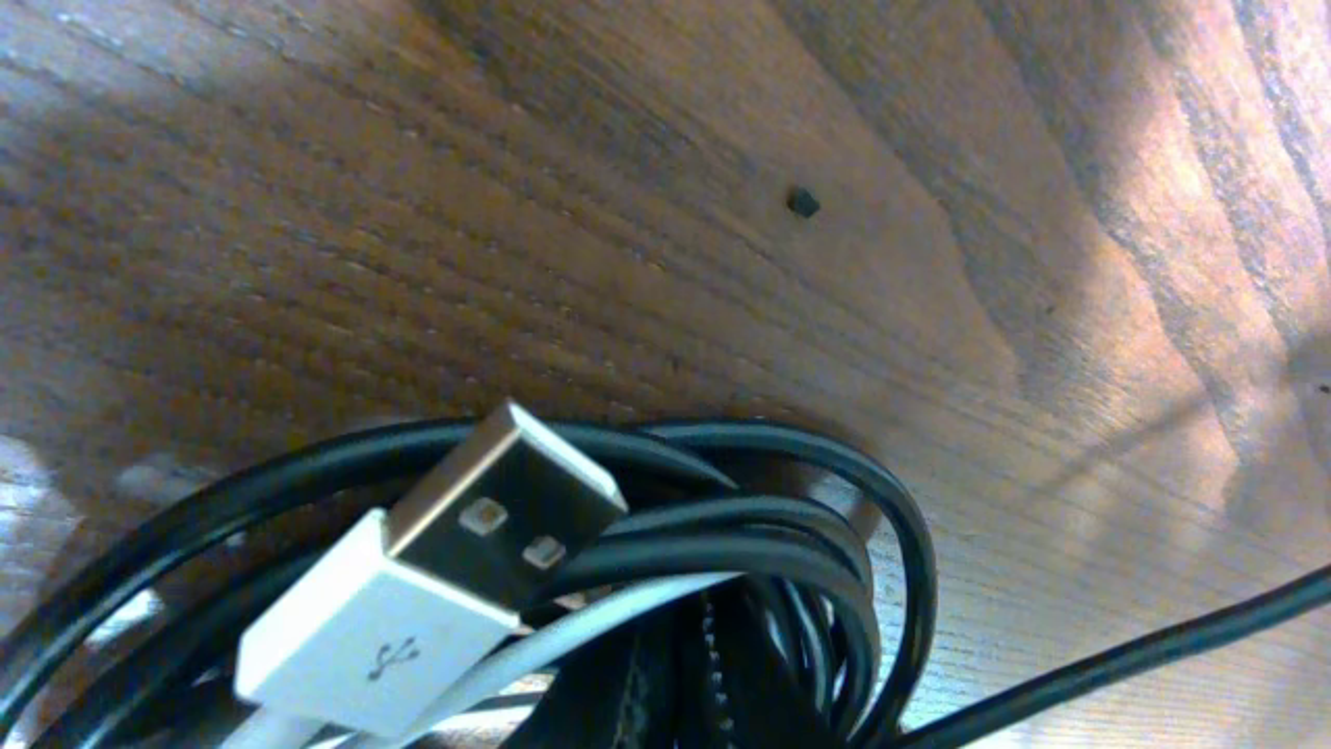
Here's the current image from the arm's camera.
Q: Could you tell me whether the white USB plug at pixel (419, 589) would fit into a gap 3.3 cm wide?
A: yes
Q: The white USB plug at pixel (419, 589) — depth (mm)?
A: 55 mm
